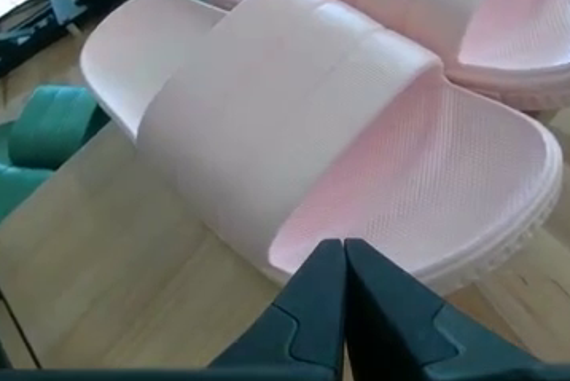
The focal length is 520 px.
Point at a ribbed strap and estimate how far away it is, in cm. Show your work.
Pixel: (300, 69)
Opposite edges: (189, 201), (360, 14)
Span in the image = √((360 - 189)² + (201 - 14)²) = 253 px
Actual span ≈ 8.8 cm
Distance from the camera = focal length × actual span / span in the image = 520 × 8.8 / 253 = 18.1 cm
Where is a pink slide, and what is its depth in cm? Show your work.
Pixel: (296, 115)
Opposite edges: (237, 249), (382, 28)
Span in the image = √((382 - 237)² + (249 - 28)²) = 264 px
Actual span ≈ 8.9 cm
Distance from the camera = focal length × actual span / span in the image = 520 × 8.9 / 264 = 17.5 cm
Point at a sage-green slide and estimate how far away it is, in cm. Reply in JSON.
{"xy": [35, 141], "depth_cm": 47.1}
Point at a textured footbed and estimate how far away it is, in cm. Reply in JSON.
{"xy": [438, 187], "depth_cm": 16.7}
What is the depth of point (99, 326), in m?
0.218
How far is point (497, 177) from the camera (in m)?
0.159
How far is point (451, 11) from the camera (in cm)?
17.7
